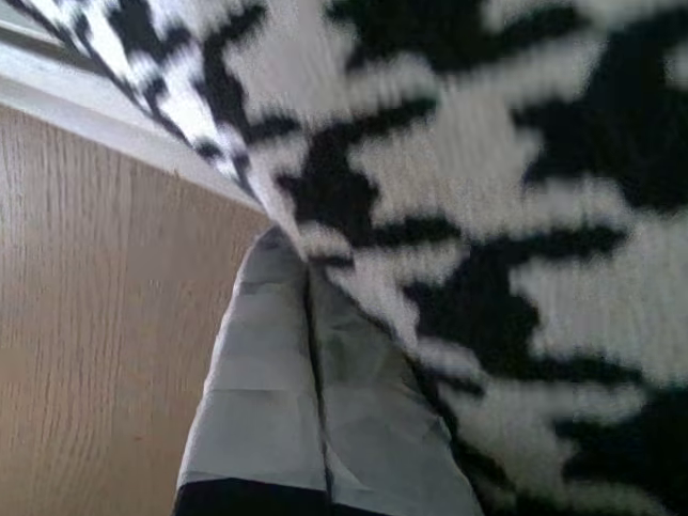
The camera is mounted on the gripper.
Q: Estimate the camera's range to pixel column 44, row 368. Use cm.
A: 42.7 centimetres
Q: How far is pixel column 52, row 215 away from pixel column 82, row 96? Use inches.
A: 5.8 inches
